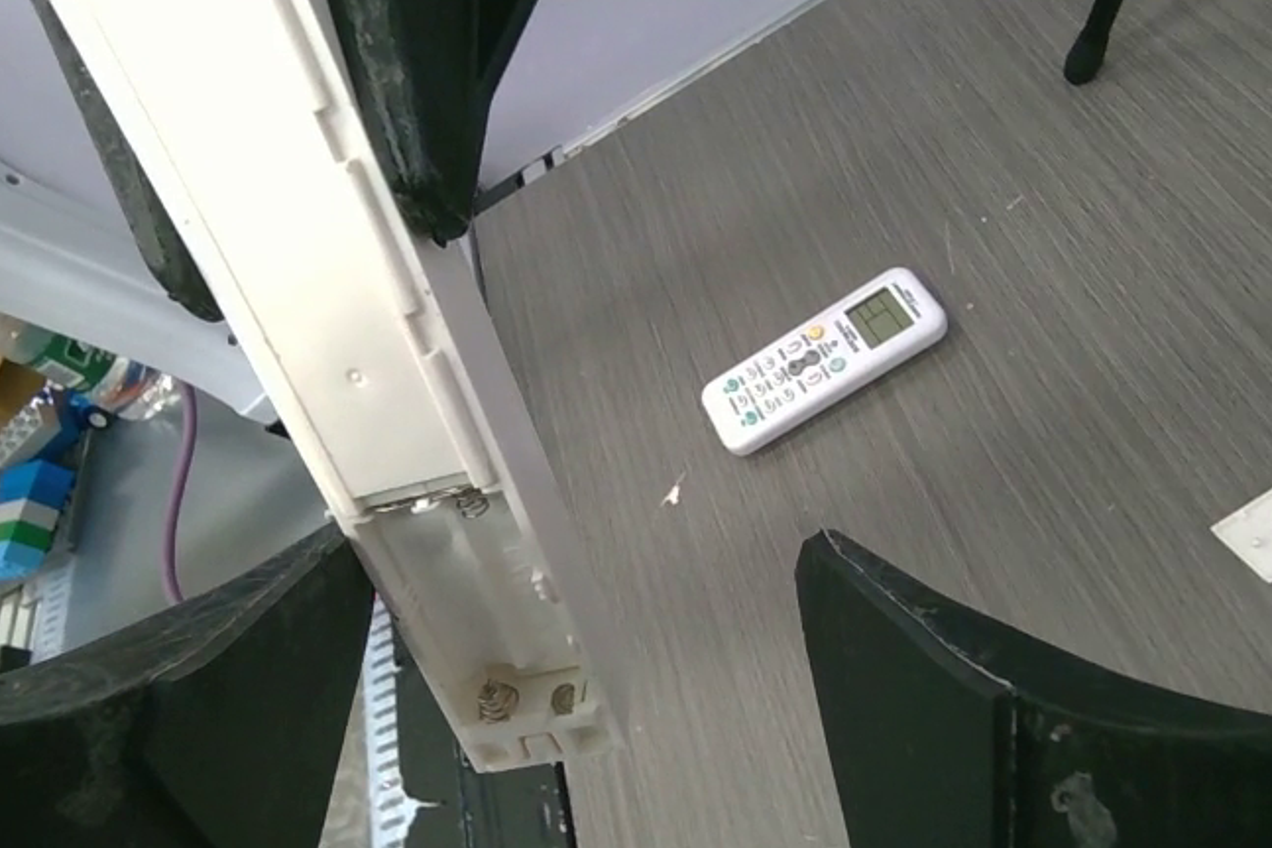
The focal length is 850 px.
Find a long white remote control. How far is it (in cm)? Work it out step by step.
Position in the image: (877, 325)
Endpoints: (715, 428), (929, 295)
Size in the image = sqrt((929 - 715)^2 + (428 - 295)^2) = 252 px
Physical size ≈ 13.0 cm
Distance from the camera = focal length * physical size / size in the image = 850 * 13.0 / 252 = 43.8 cm
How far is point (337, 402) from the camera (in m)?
0.11
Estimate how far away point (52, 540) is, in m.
0.77
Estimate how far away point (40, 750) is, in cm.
6.0
